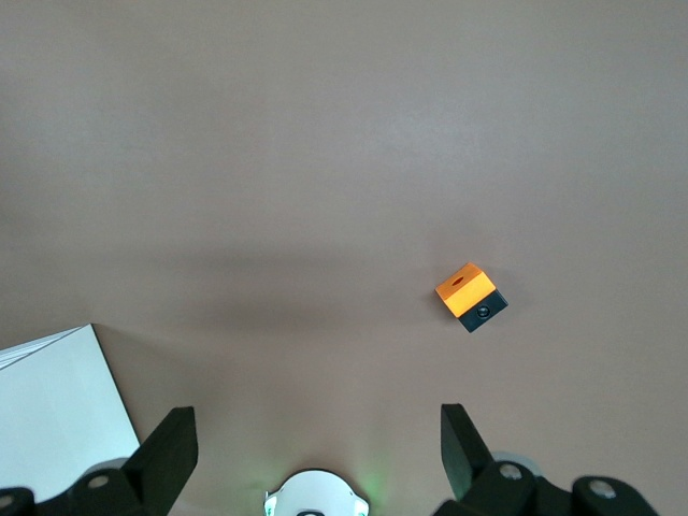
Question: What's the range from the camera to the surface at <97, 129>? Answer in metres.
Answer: 0.652 meters

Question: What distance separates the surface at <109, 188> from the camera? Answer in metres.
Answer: 0.668 meters

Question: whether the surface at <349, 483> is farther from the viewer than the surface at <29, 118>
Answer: yes

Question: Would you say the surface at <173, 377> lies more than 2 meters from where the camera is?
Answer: no

